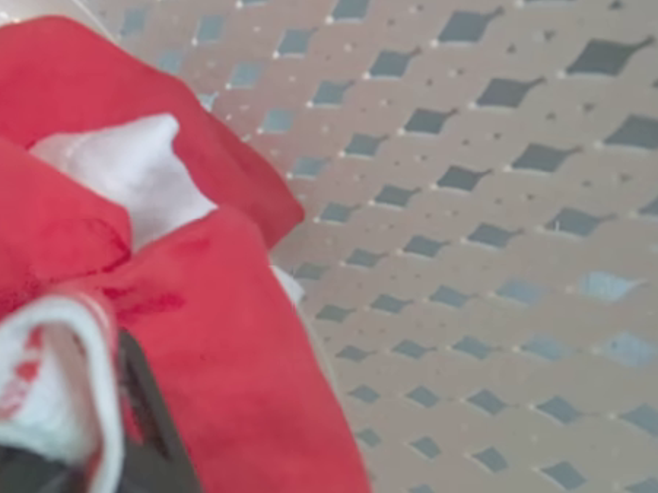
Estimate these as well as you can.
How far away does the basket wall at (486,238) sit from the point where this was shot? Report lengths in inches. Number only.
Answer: 5.6
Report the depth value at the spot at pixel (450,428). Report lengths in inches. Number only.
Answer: 6.5
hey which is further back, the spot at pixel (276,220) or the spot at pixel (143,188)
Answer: spot at pixel (276,220)
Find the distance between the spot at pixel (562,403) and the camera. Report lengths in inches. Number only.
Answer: 5.8
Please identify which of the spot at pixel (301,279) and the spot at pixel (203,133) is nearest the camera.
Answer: spot at pixel (203,133)
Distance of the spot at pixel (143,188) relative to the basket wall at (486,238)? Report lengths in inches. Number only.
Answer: 2.5
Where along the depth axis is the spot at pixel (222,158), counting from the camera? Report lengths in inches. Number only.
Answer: 5.7
